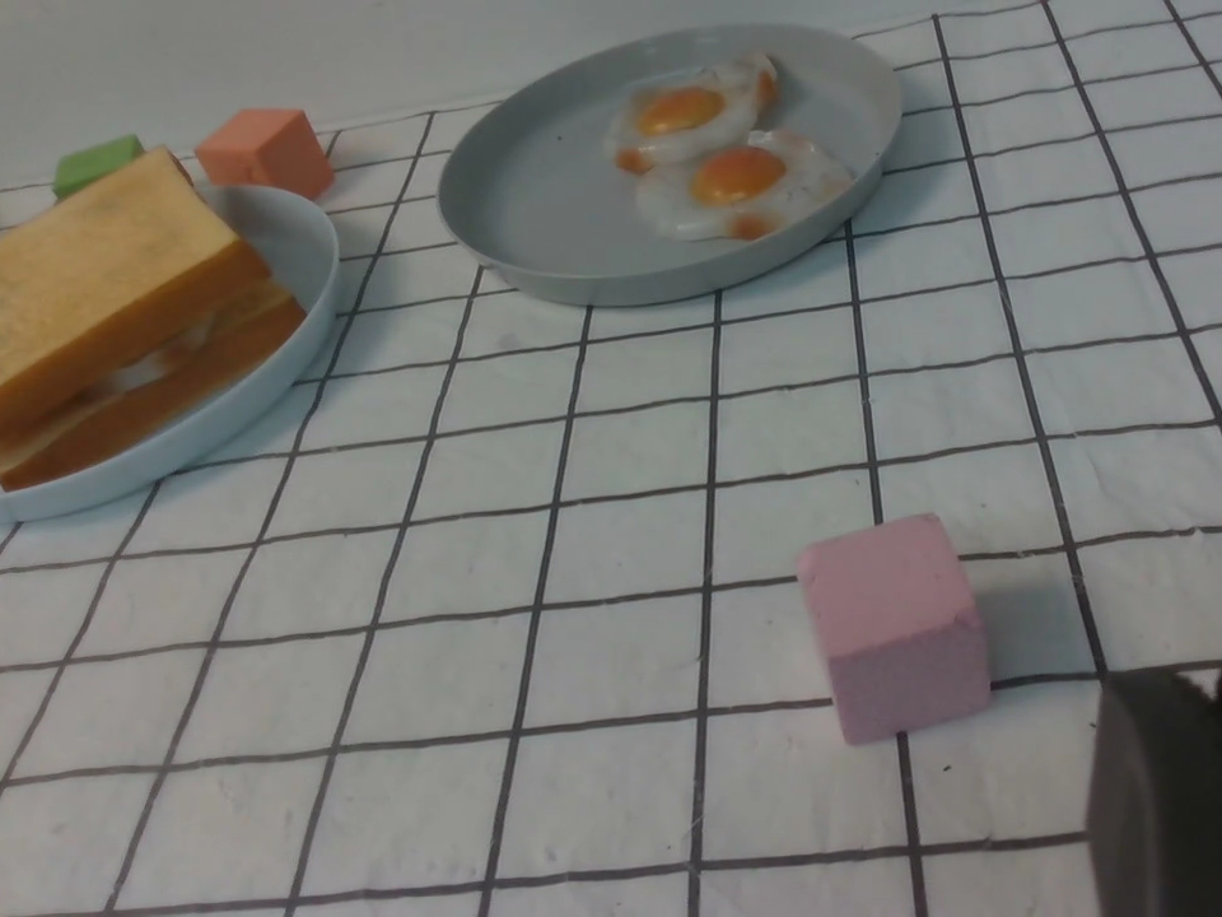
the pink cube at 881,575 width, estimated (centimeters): 3.4
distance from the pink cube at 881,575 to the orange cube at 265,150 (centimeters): 36.9
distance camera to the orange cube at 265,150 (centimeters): 49.4
